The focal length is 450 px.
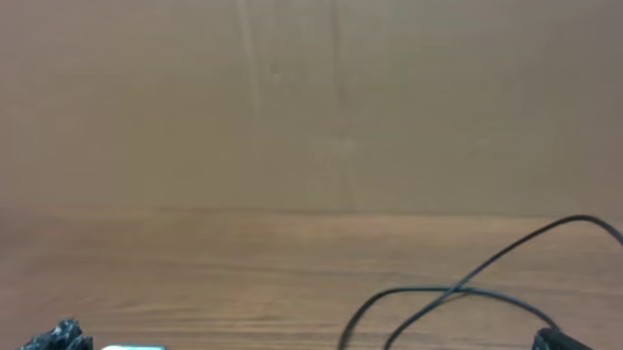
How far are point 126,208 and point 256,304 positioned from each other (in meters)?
0.442

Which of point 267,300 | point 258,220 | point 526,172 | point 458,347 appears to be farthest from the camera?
point 258,220

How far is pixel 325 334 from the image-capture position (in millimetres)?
451

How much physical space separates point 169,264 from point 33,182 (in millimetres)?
483

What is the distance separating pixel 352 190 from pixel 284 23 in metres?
0.265

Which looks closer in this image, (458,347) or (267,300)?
(458,347)

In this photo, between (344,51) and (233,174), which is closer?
(344,51)

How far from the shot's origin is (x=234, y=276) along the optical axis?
1.884 ft

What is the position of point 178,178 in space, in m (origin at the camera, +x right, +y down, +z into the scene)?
(-0.234, 0.007, 0.787)

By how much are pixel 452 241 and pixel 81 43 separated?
67.2 centimetres

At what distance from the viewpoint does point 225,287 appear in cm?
55.4

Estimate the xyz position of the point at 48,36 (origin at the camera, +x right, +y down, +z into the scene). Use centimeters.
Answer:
(-45.1, -23.8, 76.7)

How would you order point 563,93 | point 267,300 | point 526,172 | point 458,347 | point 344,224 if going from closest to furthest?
point 458,347 < point 267,300 < point 563,93 < point 526,172 < point 344,224

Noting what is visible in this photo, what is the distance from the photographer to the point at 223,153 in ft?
2.430

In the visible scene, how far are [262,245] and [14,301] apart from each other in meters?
0.335

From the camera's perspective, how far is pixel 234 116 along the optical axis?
710 mm

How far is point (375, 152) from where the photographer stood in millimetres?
656

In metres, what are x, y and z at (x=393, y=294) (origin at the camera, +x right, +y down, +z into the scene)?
(0.093, 0.135, 0.496)

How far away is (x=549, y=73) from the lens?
1.800 feet

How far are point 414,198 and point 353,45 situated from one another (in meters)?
0.238

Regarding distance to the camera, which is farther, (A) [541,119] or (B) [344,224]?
(B) [344,224]

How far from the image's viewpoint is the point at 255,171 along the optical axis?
0.733 metres

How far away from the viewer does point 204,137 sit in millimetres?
740
